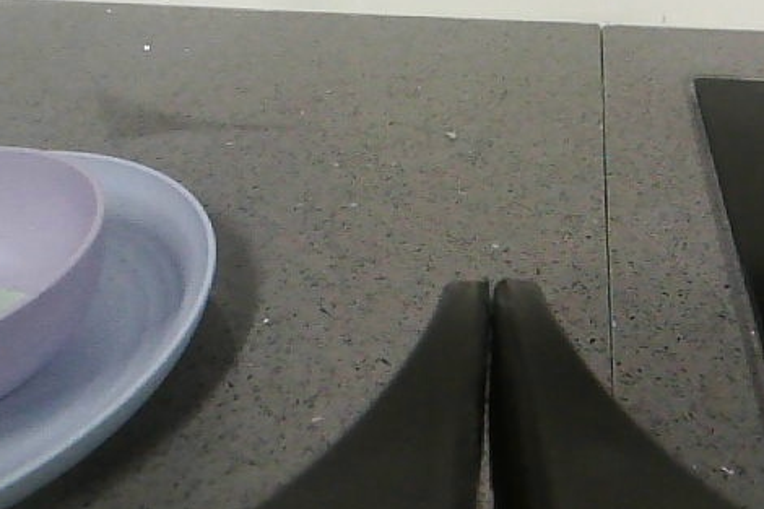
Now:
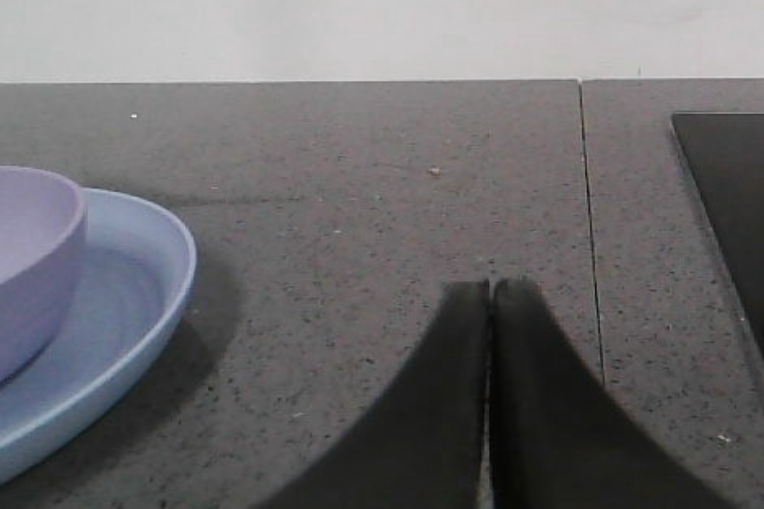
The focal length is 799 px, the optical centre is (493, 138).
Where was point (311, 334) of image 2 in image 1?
[328, 326]
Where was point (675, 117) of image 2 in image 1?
[698, 82]
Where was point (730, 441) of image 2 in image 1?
[733, 474]
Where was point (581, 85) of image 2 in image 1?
[602, 32]
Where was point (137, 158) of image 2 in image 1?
[151, 100]
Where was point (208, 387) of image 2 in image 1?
[228, 384]
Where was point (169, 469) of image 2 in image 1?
[193, 476]
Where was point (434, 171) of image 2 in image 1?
[451, 135]
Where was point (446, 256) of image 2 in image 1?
[461, 240]
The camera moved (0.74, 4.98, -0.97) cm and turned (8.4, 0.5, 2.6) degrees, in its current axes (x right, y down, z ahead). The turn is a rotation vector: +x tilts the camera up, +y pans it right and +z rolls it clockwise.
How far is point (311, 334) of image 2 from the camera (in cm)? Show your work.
Match in image 1: (328, 326)
Lens distortion: small
With the camera's turn undone = (328, 326) rotated by (-8.4, -0.5, -2.6) degrees = (324, 463)
Shift in y = 463 - 334 = 129 px
Pixels from centre = 463 - 138 = 325 px
Depth = (focal length * move down - pixels from centre * move ahead) / shift = (799 * 4.98 - 325 * (-0.97)) / 129 = (3979.02 - (-315.25)) / 129 = 4294.27 / 129 = 33.3 cm
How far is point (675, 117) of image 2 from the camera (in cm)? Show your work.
Match in image 1: (698, 82)
Lens distortion: small
With the camera's turn undone = (698, 82) rotated by (-8.4, -0.5, -2.6) degrees = (690, 190)
Shift in y = 190 - 117 = 73 px
Pixels from centre = 190 - 138 = 52 px
Depth = (focal length * move down - pixels from centre * move ahead) / shift = (799 * 4.98 - 52 * (-0.97)) / 73 = (3979.02 - (-50.44)) / 73 = 4029.46 / 73 = 55.2 cm
